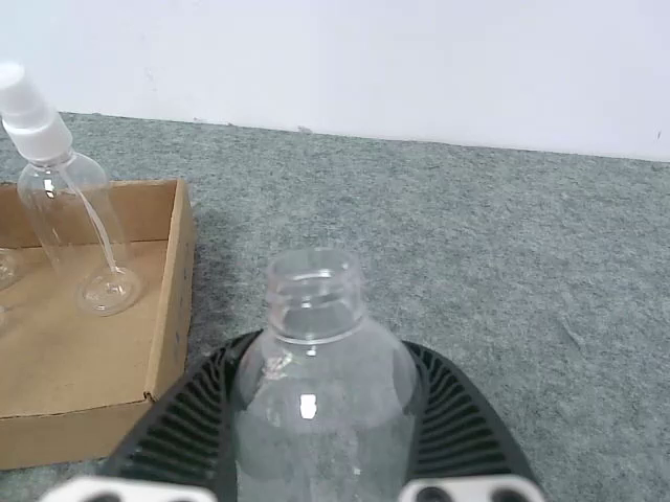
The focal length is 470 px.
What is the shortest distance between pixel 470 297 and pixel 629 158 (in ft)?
0.72

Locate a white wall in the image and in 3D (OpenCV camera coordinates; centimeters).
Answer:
[419, 63], at (6.6, -14.0, 35.7)

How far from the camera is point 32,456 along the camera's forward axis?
0.21 metres

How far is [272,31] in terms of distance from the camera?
353 mm

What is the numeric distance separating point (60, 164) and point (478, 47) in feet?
0.94

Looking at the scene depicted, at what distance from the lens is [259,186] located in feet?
1.16

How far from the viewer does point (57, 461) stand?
0.719ft

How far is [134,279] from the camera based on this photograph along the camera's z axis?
0.916 ft

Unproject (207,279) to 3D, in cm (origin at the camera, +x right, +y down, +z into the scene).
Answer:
(-7.7, 1.9, 29.5)

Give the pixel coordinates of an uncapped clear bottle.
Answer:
(315,357)

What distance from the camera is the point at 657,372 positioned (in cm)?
26.0

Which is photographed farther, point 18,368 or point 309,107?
point 309,107

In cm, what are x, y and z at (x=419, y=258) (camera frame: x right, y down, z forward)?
(5.8, 0.6, 31.1)

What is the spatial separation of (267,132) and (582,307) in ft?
0.89

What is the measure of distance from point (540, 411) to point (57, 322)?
26.9cm

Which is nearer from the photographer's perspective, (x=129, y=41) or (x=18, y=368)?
(x=18, y=368)

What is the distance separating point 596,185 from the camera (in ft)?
1.18

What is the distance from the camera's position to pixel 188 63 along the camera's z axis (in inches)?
14.79
